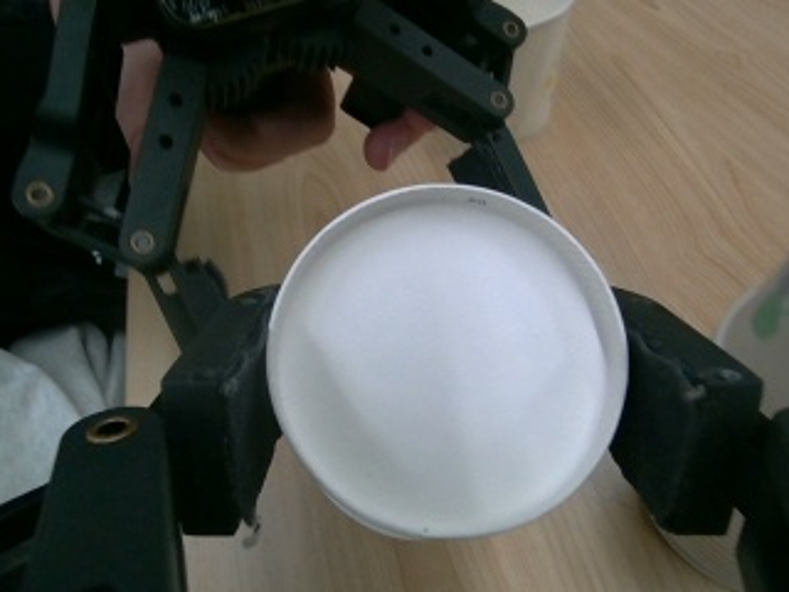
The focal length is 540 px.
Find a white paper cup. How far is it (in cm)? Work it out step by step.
Pixel: (447, 351)
Edges: (446, 186), (446, 536)
Size in pixels = 536 − 186 = 350 px
Actual size ≈ 5.1 cm
Distance = focal length × actual size ÷ size in pixels = 540 × 5.1 ÷ 350 = 7.9 cm
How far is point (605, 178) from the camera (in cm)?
30.4
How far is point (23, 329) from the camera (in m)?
0.32
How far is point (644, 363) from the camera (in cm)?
7.7
